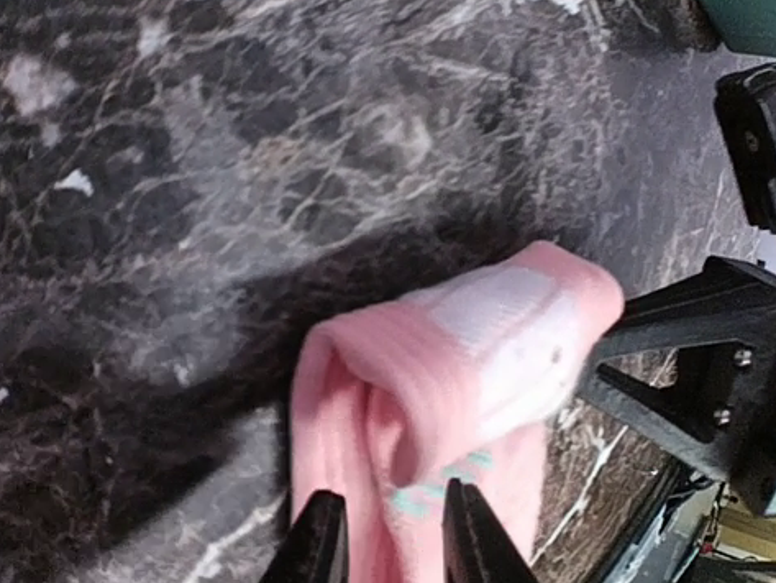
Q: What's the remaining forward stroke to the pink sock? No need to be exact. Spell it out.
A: thirteen millimetres
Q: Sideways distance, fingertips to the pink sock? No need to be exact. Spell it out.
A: six millimetres right
